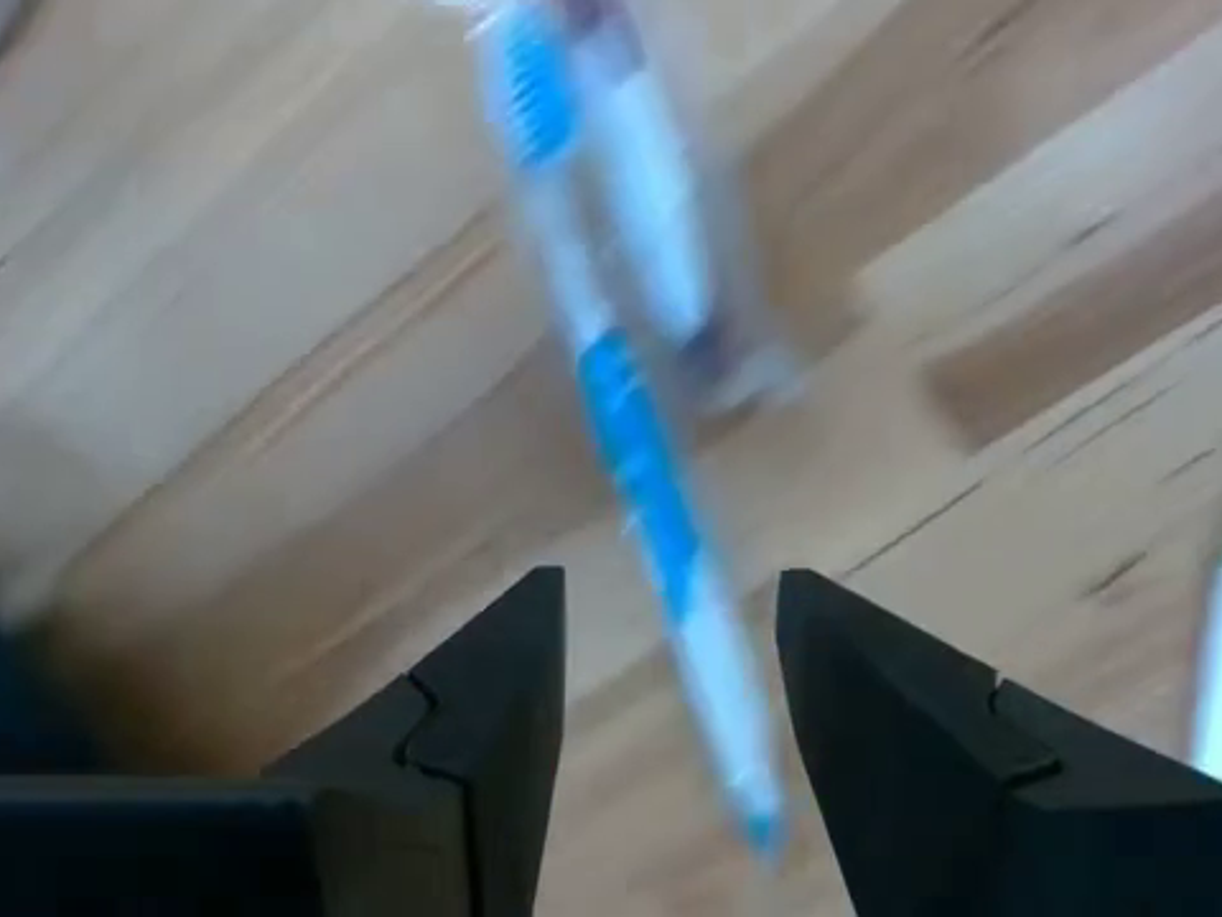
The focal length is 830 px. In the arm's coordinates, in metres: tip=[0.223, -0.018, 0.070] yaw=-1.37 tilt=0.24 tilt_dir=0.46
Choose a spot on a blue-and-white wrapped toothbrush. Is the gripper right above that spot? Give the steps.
Blue-and-white wrapped toothbrush: at (625, 436)
Where the gripper would land: (660, 520)
Gap right in the picture ≈ -0.008 m
Gap up in the picture ≈ 0.017 m
Picture right, in the arm's axes = (cos(yaw), sin(yaw)) = (cos(-1.37), sin(-1.37)) = (0.199, -0.980)
Picture up, in the arm's axes = (-sin(yaw), cos(yaw)) = (0.980, 0.199)
Move = gap right * picture right + gap up * picture up = -0.008 * (0.199, -0.980) + 0.017 * (0.980, 0.199) = (0.015, 0.011) m
New position = tip + move = (0.223, -0.018) + (0.015, 0.011) = (0.238, -0.007) m
Length of the move = sqrt(0.015^2 + 0.011^2) = 0.019 m
Lined up (within 0.02 m)? 0.019 < 0.02, so yes
